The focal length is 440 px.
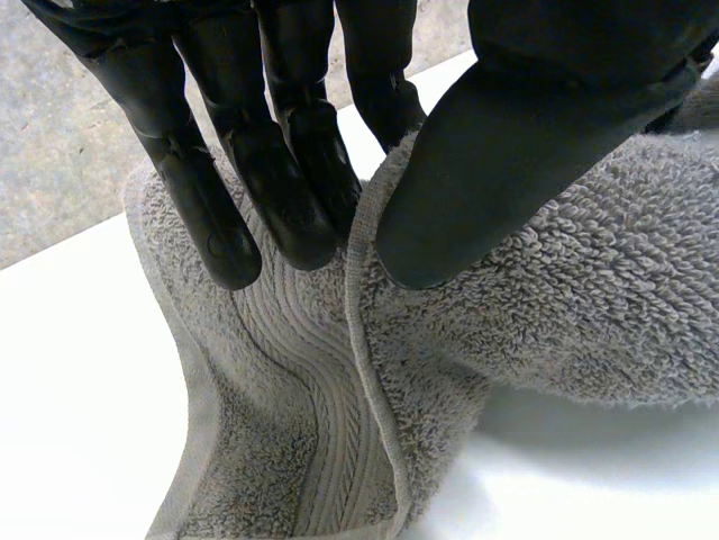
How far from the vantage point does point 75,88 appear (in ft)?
1.92

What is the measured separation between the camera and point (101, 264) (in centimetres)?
48.3

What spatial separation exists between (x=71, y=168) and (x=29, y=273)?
0.533ft

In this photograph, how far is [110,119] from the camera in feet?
2.02

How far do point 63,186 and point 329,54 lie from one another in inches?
18.08

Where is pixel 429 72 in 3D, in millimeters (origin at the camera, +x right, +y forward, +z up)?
(128, 816, 374)

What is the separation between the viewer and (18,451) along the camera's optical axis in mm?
263

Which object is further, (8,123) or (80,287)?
(8,123)

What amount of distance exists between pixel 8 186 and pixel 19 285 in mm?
156

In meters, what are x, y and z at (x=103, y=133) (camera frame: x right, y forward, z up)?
(-0.363, 0.618, 0.199)

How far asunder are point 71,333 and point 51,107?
383mm

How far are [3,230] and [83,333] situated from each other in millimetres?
369

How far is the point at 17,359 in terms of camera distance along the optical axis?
1.178 ft

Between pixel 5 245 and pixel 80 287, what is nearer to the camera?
pixel 80 287

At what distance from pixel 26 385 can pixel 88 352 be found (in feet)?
0.15

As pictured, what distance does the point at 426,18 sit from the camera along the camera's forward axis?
2.673ft

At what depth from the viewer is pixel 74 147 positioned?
607 millimetres

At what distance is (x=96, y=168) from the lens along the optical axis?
2.060 ft

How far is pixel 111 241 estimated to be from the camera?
1.804 feet

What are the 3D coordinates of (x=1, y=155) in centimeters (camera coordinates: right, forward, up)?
(-46.7, 56.9, 15.4)
